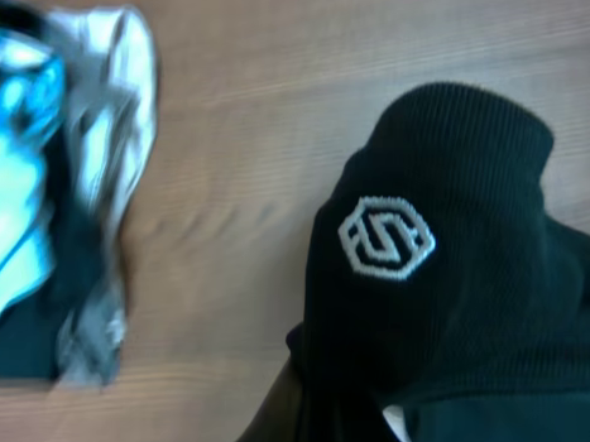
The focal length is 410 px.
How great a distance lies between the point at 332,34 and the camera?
333mm

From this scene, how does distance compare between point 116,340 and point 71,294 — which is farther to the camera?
point 116,340

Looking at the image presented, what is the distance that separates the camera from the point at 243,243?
13.49 inches

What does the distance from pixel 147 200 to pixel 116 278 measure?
69mm

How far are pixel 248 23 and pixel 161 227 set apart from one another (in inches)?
7.34

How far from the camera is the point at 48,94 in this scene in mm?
268

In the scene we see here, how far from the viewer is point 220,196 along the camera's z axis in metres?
0.347

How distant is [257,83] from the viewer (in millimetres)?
343

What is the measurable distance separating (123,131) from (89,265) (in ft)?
0.359

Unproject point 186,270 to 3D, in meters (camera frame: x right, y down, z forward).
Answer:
(-0.090, 0.042, 0.351)

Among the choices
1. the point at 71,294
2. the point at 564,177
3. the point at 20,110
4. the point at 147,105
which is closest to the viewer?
the point at 20,110

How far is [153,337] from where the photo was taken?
0.355 metres

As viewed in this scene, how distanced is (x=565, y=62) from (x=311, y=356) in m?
0.335

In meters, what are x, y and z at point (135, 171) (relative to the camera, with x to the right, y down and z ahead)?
(-0.132, -0.042, 0.352)

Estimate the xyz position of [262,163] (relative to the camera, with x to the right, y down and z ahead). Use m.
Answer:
(-0.026, -0.047, 0.341)

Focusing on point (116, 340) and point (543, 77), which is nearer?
point (543, 77)

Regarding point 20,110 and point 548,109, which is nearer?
point 20,110

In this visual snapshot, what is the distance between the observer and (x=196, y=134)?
352 millimetres

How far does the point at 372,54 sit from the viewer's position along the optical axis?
1.074ft

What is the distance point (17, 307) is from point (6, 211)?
2.54 inches

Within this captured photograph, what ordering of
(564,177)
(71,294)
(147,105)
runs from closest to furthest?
(71,294) < (564,177) < (147,105)

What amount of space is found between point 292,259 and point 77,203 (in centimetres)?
15.8

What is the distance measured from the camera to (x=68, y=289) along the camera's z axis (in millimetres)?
276
